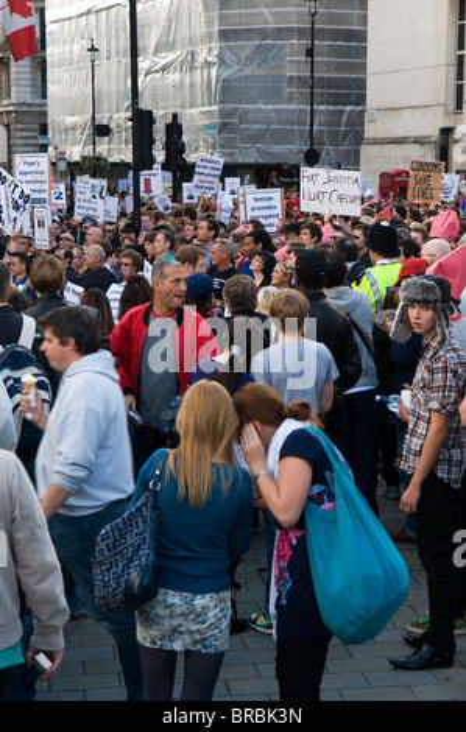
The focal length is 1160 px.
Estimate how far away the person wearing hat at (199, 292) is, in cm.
716.4
